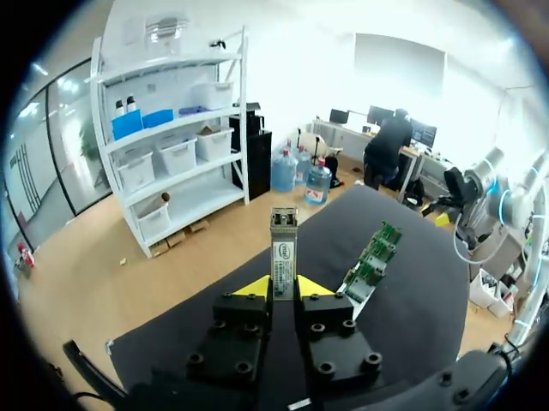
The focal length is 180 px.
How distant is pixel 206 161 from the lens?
134.4 centimetres

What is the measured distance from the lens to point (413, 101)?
188.4 centimetres

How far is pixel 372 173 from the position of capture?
1818 millimetres

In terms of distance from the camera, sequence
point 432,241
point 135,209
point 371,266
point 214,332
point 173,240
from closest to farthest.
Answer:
point 214,332, point 371,266, point 432,241, point 135,209, point 173,240

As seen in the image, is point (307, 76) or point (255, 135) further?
point (307, 76)

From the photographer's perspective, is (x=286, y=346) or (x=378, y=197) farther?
(x=378, y=197)

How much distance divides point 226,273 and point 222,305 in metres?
1.282

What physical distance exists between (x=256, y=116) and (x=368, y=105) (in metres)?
2.125

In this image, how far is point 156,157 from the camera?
1130 mm

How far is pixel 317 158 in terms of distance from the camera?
221.4 centimetres

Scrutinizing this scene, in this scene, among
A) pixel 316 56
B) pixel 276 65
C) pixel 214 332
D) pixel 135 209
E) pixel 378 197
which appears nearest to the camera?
pixel 214 332

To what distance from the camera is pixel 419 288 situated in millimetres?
385

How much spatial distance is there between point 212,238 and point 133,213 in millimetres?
735

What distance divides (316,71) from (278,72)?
2.772ft

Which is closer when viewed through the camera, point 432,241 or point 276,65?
point 432,241

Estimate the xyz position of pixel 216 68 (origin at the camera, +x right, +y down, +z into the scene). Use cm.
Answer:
(-64.0, -135.7, 126.0)

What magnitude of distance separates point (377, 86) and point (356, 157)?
4.733 ft

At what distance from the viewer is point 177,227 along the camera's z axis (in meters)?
1.342

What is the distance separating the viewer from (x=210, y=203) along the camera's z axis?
5.279 feet

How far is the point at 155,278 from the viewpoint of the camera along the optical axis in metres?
1.060

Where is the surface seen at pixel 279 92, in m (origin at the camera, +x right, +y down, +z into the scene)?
(-0.049, -1.540, 2.006)

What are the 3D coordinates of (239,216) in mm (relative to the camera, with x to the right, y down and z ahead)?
(-424, 67, 1737)

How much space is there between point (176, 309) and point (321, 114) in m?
3.281
